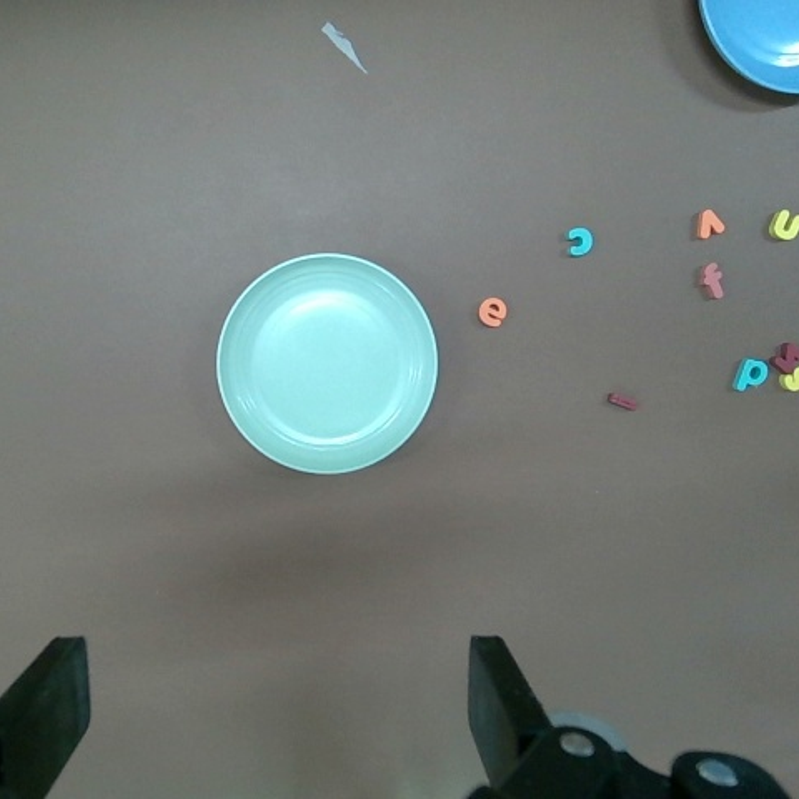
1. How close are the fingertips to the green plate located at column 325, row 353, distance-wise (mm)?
~445 mm
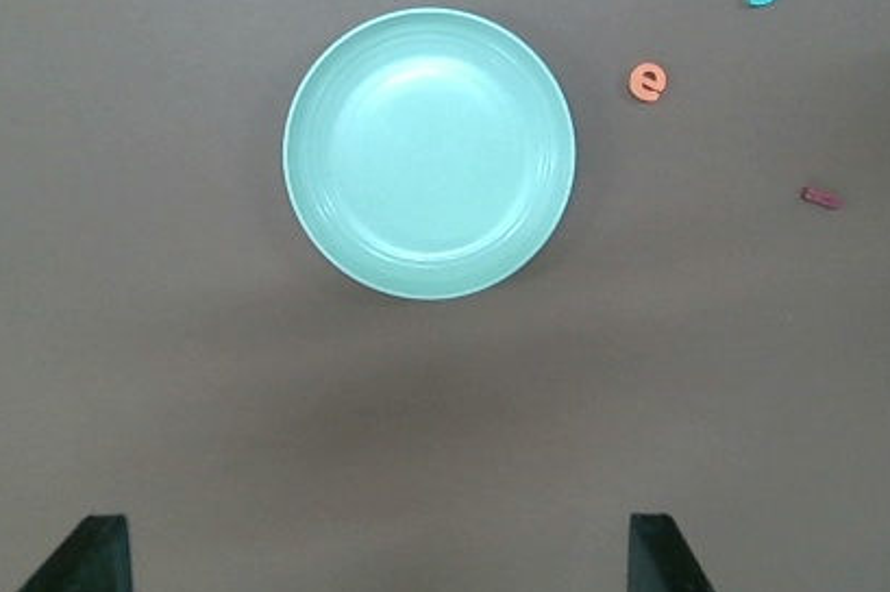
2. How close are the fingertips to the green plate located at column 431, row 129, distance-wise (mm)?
~439 mm
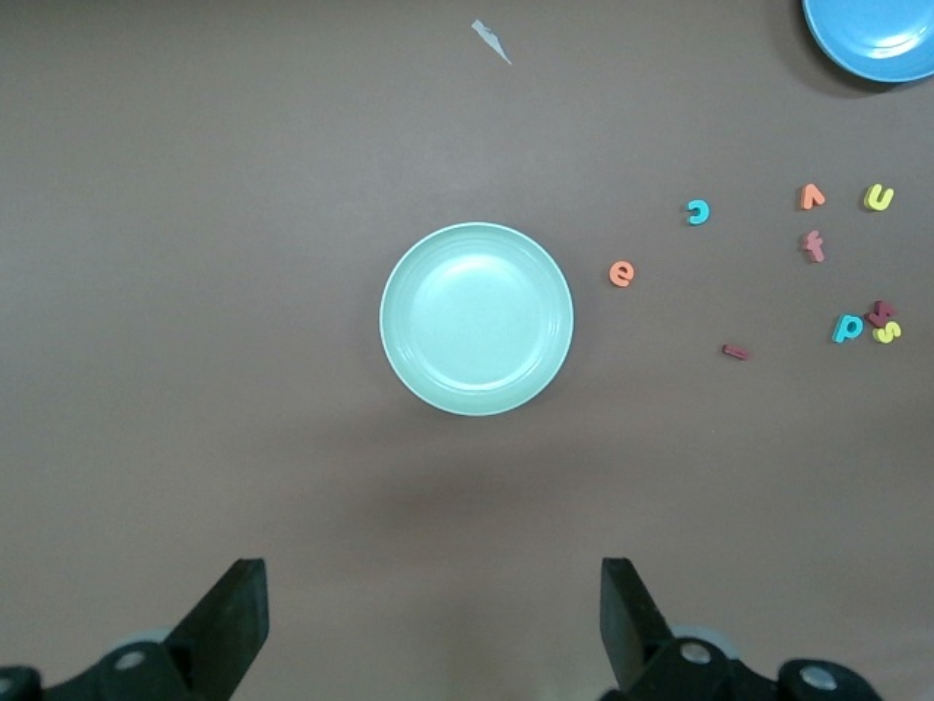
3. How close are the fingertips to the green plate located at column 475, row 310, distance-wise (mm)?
~445 mm
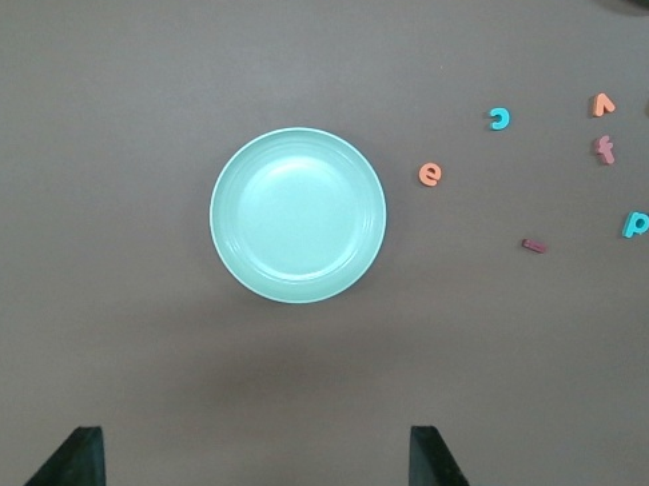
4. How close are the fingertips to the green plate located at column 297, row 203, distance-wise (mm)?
~446 mm
